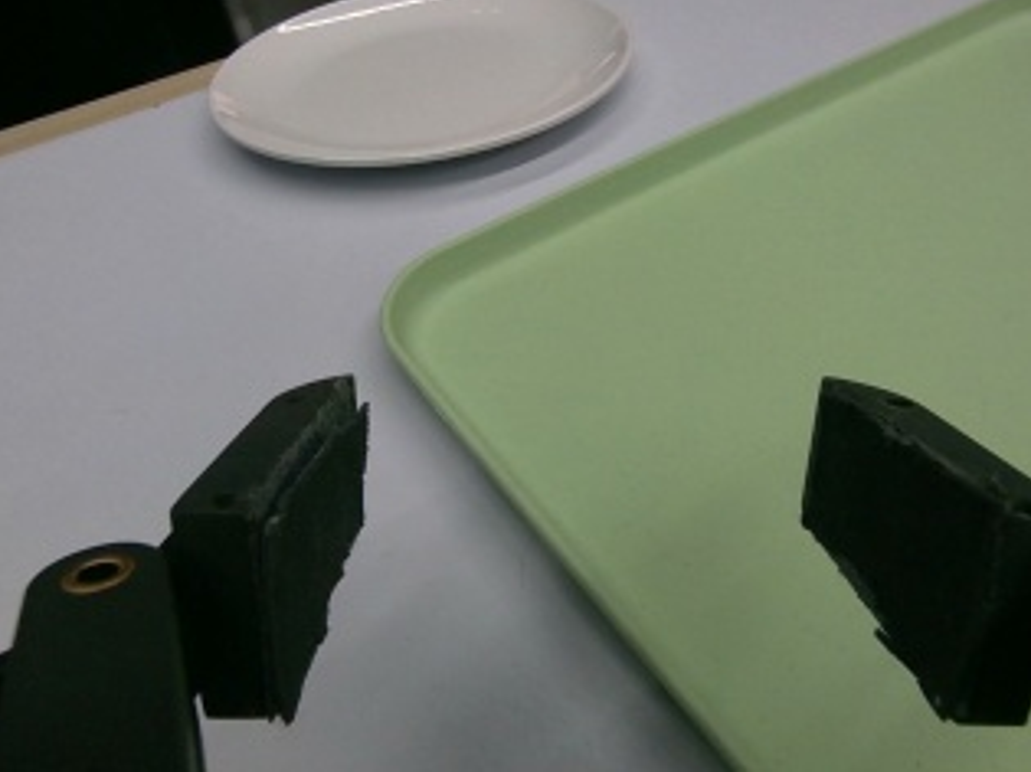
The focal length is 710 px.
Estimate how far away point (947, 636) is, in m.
0.075
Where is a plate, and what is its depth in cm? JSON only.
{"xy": [414, 76], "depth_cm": 36.9}
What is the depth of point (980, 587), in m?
0.071
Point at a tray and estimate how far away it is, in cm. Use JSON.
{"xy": [924, 233], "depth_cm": 24.5}
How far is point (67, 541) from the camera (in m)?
0.197
